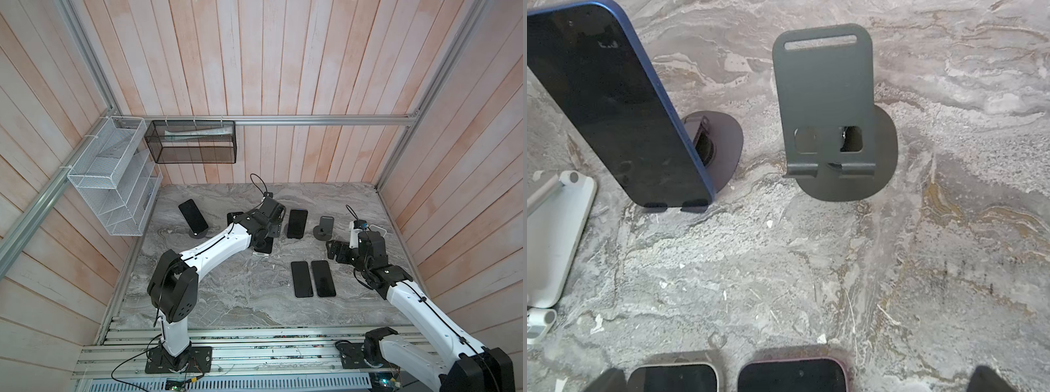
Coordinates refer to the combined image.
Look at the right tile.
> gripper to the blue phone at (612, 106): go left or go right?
left
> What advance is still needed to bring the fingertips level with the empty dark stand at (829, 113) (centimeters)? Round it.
15
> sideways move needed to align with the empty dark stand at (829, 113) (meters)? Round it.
right by 0.02
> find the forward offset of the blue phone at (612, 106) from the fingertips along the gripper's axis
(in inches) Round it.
6
